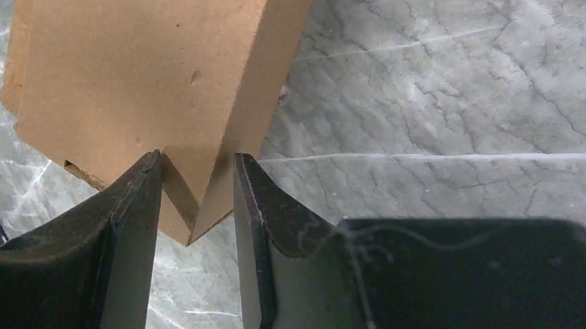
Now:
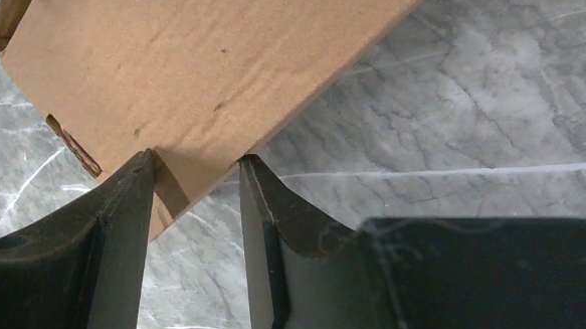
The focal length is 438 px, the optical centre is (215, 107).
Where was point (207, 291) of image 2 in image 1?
[230, 275]
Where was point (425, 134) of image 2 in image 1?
[474, 114]
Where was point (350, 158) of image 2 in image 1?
[390, 138]
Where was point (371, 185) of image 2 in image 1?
[411, 168]
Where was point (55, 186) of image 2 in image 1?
hidden
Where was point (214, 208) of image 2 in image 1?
hidden
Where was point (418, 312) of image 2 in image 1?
on the gripper
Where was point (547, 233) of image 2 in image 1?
on the gripper
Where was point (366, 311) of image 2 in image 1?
on the gripper
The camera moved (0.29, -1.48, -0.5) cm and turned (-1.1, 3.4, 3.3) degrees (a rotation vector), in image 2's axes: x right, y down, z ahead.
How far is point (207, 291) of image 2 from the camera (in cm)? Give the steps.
Same point in image 1: (230, 275)
Lens distortion: small
With the camera's turn undone = (230, 275) rotated by (1.1, -3.4, -3.3) degrees = (213, 265)
Parallax in y = 265 − 291 = -26 px
Pixels from centre = 265 − 107 = 158 px
Depth = (focal length × move down − pixels from centre × move ahead) / parallax = (438 × (-1.48) − 158 × (-0.5)) / (-26) = (-648.24 − (-79)) / (-26) = -569.24 / (-26) = 21.9 cm
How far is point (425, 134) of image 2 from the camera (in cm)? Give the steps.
Same point in image 1: (474, 114)
Lens distortion: small
With the camera's turn undone = (474, 114) rotated by (1.1, -3.4, -3.3) degrees = (440, 92)
Parallax in y = 92 − 134 = -42 px
Pixels from centre = 92 − 107 = -15 px
Depth = (focal length × move down − pixels from centre × move ahead) / parallax = (438 × (-1.48) − (-15) × (-0.5)) / (-42) = (-648.24 − 7.5) / (-42) = -655.74 / (-42) = 15.6 cm
